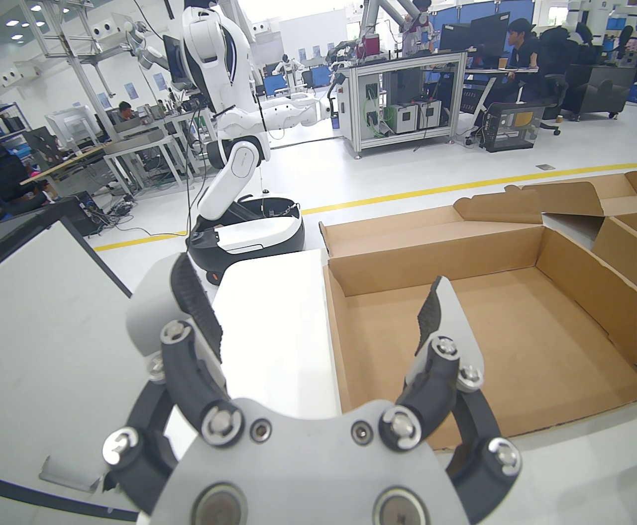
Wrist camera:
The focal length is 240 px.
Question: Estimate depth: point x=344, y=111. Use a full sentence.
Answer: Seen from the camera, point x=344, y=111 lies at a depth of 2.81m.

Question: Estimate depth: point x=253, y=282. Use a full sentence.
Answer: Seen from the camera, point x=253, y=282 lies at a depth of 0.42m.

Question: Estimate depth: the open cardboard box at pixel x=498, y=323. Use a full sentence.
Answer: Seen from the camera, the open cardboard box at pixel x=498, y=323 lies at a depth of 0.28m.

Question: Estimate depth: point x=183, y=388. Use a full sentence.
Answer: Seen from the camera, point x=183, y=388 lies at a depth of 0.07m.

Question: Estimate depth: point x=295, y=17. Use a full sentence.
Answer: Seen from the camera, point x=295, y=17 lies at a depth of 3.97m.

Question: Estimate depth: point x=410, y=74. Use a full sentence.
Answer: Seen from the camera, point x=410, y=74 lies at a depth of 2.70m.

